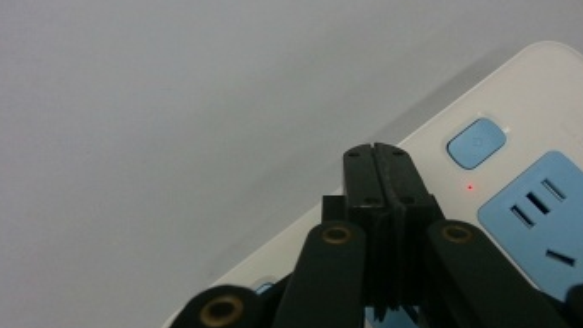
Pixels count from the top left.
Looking at the picture, what's the actual width of the small blue switch button at (478,145)? 0.012 metres
How far is the tiny red light at (469,187) from the white power strip at (580,116)? 0.045 metres
